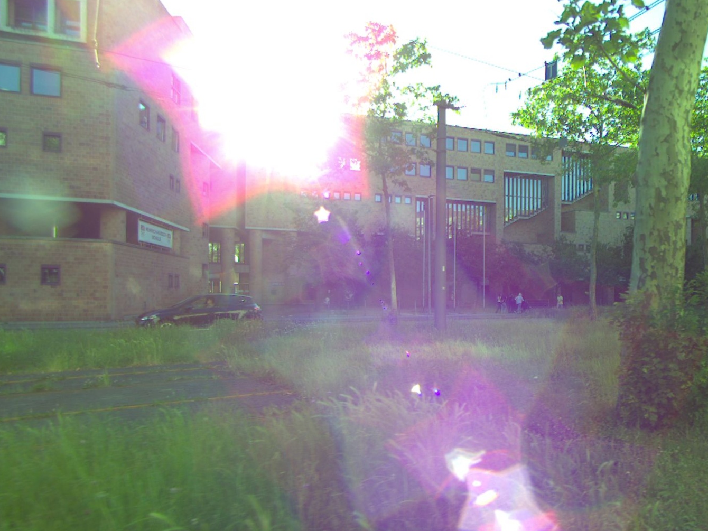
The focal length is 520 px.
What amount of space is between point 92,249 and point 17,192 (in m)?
4.33

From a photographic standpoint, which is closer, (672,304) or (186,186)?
(672,304)

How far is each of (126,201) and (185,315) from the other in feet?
54.3

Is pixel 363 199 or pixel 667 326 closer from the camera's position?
pixel 667 326

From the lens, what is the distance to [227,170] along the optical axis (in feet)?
180

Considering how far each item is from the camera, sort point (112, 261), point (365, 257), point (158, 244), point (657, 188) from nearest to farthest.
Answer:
point (657, 188)
point (112, 261)
point (158, 244)
point (365, 257)

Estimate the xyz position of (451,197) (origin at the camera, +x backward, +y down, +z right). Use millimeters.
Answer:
(-62902, -7926, 11866)

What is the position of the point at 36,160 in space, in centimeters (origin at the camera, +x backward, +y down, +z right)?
(-2767, -512, -1620)

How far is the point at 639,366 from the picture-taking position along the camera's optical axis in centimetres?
426

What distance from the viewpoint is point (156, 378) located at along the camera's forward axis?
8.38 meters

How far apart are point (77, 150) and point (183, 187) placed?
38.5ft

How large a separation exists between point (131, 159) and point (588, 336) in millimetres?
26964

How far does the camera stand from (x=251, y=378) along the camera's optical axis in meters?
8.29

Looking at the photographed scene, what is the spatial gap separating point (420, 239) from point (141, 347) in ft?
126

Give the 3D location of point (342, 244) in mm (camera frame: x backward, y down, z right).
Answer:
(-45961, -1735, -1015)

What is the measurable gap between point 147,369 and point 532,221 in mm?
65789

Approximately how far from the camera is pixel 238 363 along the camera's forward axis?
9.90 meters

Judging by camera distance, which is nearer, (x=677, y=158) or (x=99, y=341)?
(x=677, y=158)

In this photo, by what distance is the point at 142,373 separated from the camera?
887 cm

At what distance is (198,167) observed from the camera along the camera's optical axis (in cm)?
4411

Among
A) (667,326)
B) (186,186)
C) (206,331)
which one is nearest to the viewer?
(667,326)

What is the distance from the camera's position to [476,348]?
11.5m

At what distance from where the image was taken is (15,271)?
27185 mm
